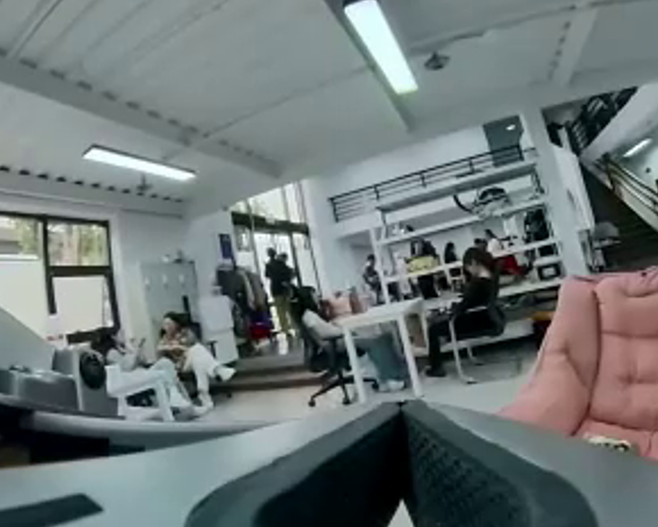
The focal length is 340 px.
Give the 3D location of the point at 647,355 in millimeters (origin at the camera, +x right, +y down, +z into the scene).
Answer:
(933, 305, 735)

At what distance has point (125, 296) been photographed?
4224 millimetres

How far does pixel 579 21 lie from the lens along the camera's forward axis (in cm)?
202.2

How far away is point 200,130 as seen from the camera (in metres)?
3.53

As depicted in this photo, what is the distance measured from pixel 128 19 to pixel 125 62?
459 mm

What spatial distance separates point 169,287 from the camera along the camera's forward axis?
466.1 cm

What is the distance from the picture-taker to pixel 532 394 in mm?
827

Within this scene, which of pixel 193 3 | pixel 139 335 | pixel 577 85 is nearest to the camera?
pixel 193 3

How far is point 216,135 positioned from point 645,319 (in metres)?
3.97

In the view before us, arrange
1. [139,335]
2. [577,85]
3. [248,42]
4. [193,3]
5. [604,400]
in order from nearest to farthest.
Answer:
1. [604,400]
2. [193,3]
3. [248,42]
4. [577,85]
5. [139,335]

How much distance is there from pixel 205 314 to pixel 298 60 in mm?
3660

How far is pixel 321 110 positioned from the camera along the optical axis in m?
3.44

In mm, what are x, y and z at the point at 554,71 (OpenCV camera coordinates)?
(2466, -2174, 2927)

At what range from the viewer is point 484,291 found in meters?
2.57

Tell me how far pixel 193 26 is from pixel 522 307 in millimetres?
3961

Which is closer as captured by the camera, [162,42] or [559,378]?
[559,378]

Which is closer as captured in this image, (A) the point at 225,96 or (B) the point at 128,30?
(B) the point at 128,30

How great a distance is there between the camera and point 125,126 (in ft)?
9.32

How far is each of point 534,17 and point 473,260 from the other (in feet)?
7.25

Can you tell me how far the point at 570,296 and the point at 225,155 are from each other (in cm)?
384.4

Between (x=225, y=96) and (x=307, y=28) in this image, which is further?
(x=225, y=96)

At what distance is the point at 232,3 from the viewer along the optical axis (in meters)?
1.90

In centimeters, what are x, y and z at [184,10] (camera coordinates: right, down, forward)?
(-102.2, -161.1, 189.2)
